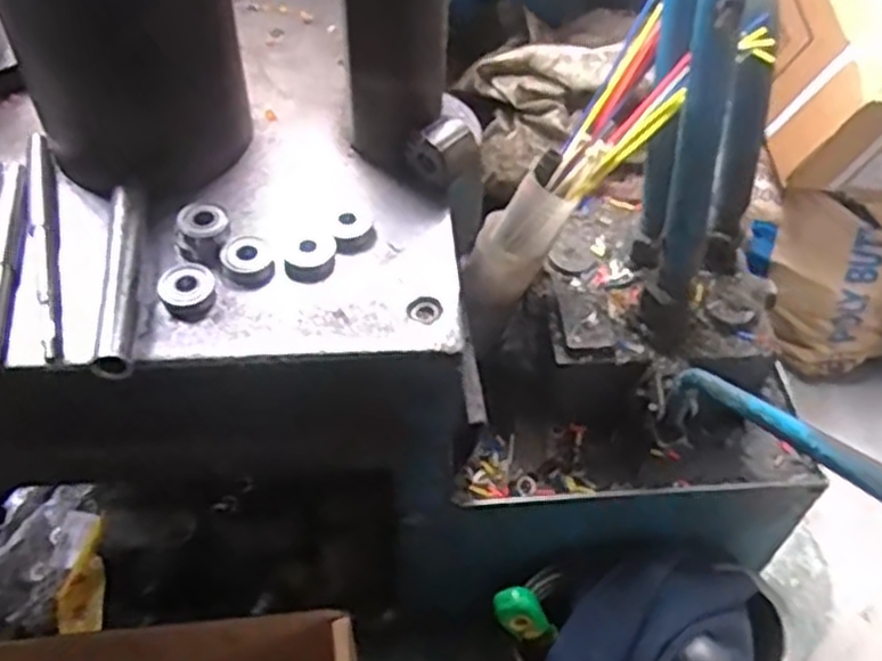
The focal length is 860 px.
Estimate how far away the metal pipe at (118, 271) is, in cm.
48.3
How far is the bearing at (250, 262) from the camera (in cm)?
50.7
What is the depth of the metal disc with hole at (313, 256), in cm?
51.2
